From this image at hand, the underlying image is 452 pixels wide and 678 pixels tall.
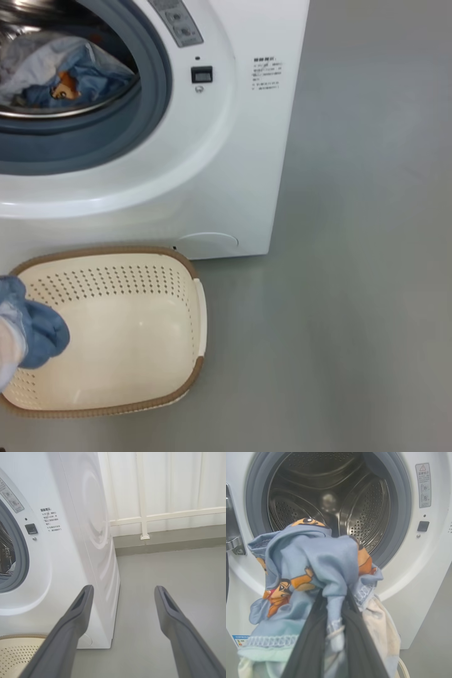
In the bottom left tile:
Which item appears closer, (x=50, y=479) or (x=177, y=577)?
(x=50, y=479)

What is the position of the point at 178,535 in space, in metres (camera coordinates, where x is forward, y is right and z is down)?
(1.211, 0.506, -0.233)

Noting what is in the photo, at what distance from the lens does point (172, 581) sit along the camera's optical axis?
2.776 ft

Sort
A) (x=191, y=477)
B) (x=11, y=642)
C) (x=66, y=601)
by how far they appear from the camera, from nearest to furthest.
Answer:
(x=66, y=601) < (x=11, y=642) < (x=191, y=477)

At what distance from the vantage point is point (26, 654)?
0.539 metres

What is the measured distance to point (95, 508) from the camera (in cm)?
51.8

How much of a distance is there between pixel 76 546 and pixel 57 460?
16.1 cm

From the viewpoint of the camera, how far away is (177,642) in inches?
2.70

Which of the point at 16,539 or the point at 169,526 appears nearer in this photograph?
the point at 16,539

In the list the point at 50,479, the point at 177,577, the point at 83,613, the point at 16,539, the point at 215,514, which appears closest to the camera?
the point at 83,613

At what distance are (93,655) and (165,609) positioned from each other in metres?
0.563

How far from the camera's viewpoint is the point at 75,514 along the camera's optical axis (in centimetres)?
35.2

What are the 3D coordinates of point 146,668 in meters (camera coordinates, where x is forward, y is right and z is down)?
(0.468, 0.106, 0.336)

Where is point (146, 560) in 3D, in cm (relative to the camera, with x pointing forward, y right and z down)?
(109.8, 23.5, -2.8)

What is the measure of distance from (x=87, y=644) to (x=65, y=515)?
439 millimetres

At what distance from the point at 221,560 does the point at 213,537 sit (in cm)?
22.6

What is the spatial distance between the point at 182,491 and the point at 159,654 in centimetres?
110.9

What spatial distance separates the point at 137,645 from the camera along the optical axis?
1.783 feet

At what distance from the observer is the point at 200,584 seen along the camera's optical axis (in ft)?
2.554

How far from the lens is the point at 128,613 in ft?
2.272

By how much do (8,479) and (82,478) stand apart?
172mm

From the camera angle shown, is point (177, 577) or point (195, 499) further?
point (195, 499)

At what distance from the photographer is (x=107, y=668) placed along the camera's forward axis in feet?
1.615
